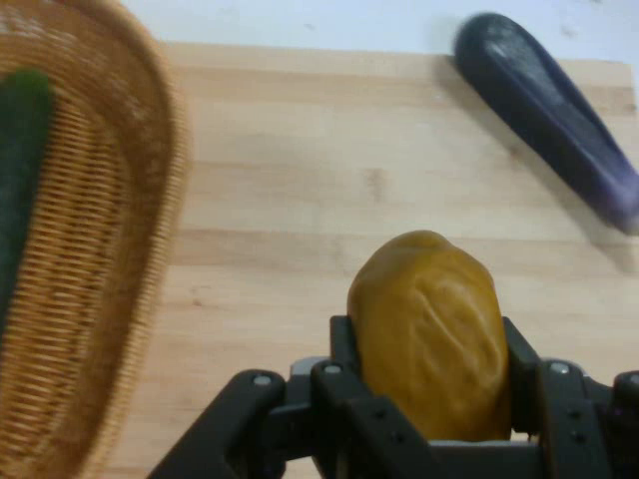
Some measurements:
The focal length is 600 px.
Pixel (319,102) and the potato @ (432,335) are 302 mm apart.
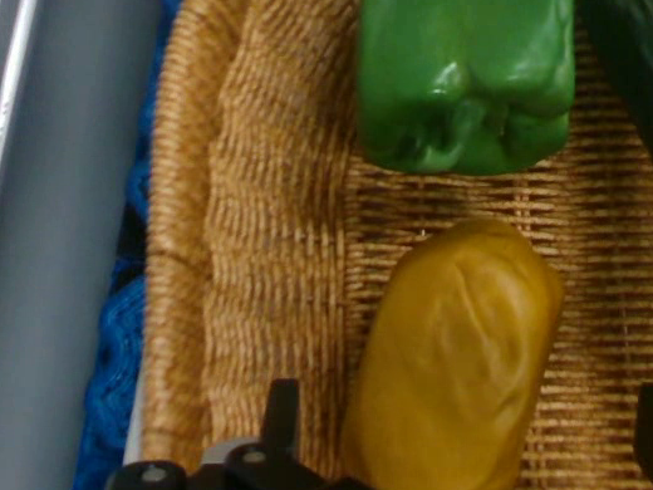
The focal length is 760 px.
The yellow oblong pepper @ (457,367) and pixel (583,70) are 128 mm apart.
